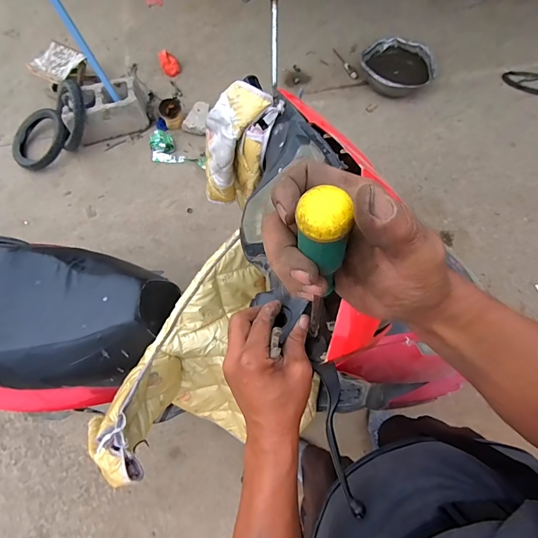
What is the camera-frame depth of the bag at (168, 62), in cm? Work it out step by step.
Edge pixels: (161, 50), (177, 76)
Actual span parallel to the image plane ≈ 14.3 cm
Span in pixels = √((177 - 161)² + (76 - 50)²) = 31 px
Focal length ≈ 350 px
Distance = focal length · actual span / span in pixels = 350 · 14.3 / 31 = 161.5 cm
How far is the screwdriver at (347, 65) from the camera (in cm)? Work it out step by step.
Edge pixels: (334, 48), (357, 79)
Actual span parallel to the image plane ≈ 17.4 cm
Span in pixels = √((357 - 334)² + (79 - 48)²) = 39 px
Distance = focal length · actual span / span in pixels = 350 · 17.4 / 39 = 156.2 cm
